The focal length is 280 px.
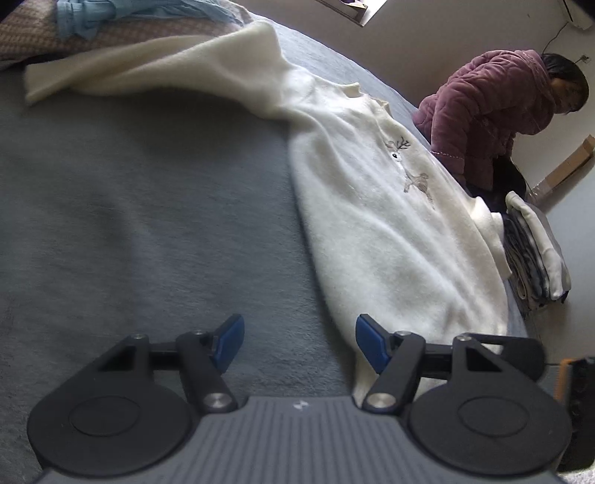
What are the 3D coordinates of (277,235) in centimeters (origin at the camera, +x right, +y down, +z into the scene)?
(-2.0, -1.6, 24.6)

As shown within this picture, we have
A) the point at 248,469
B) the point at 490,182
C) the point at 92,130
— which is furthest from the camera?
the point at 490,182

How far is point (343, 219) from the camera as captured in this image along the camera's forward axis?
295 mm

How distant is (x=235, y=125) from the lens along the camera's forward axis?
11.37 inches

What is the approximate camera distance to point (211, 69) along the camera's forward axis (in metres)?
0.236

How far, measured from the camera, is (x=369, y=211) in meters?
0.334

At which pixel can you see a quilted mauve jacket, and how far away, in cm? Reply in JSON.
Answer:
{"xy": [483, 119], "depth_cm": 64.9}

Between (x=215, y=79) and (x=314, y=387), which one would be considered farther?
(x=215, y=79)

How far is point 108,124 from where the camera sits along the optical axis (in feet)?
0.654

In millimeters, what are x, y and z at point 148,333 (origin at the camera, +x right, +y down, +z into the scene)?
(-96, 51, 151)

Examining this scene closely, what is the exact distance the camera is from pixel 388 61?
4.448ft

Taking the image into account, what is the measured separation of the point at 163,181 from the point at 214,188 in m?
0.046

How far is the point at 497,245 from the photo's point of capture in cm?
46.7

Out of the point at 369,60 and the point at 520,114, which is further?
the point at 369,60

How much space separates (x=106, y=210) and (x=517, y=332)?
0.764m

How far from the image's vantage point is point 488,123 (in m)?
0.647

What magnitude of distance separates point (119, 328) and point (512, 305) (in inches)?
29.71

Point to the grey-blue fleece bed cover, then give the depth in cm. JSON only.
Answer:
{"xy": [148, 209], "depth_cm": 18.9}

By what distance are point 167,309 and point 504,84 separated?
0.882 m
